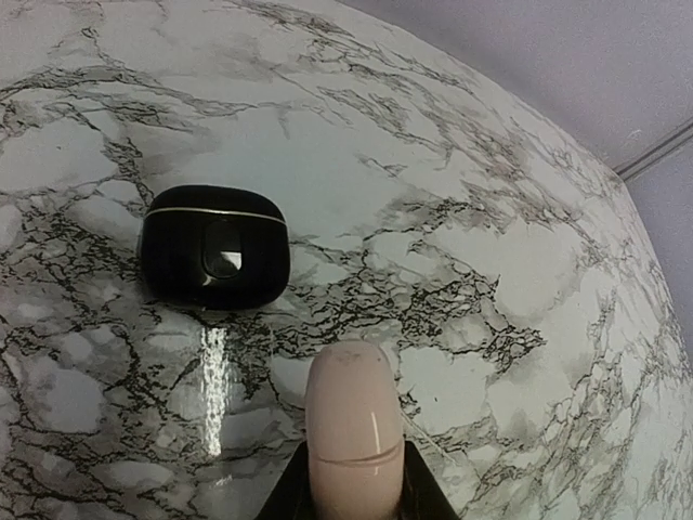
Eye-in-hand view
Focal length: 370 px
The spot at pixel (x=286, y=393) sits 0.13 meters from the camera.
Measured point to point, the spot at pixel (x=94, y=164) and the spot at pixel (x=588, y=386) are 0.33 meters apart.
The depth of the spot at pixel (x=588, y=386) is 0.23 meters.
The segment joining the spot at pixel (x=341, y=103) and the spot at pixel (x=519, y=484) has a length of 0.25 meters.
The spot at pixel (x=308, y=278) is at a depth of 0.15 meters.
Out of the spot at pixel (x=519, y=484) and the spot at pixel (x=341, y=103), the one further from the camera is the spot at pixel (x=341, y=103).
The front-to-back separation from the spot at pixel (x=94, y=164) back to the spot at pixel (x=422, y=330) is 0.05 meters.
